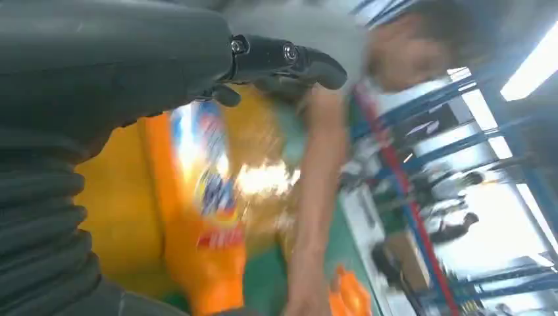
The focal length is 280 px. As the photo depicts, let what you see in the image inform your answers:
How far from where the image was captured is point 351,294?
512 mm

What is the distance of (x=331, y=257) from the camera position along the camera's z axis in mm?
613
